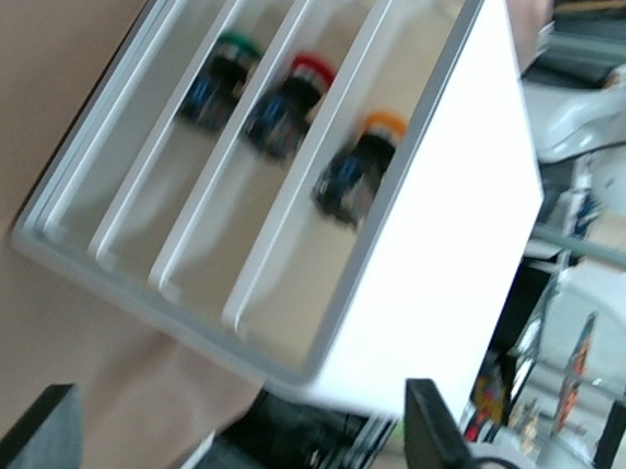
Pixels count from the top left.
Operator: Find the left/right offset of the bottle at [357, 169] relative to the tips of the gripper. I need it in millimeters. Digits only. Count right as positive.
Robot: 59
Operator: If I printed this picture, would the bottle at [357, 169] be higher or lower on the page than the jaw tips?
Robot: higher
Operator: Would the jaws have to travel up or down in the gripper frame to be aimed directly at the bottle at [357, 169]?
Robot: up
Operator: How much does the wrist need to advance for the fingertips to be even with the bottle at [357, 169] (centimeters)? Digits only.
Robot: 22.1
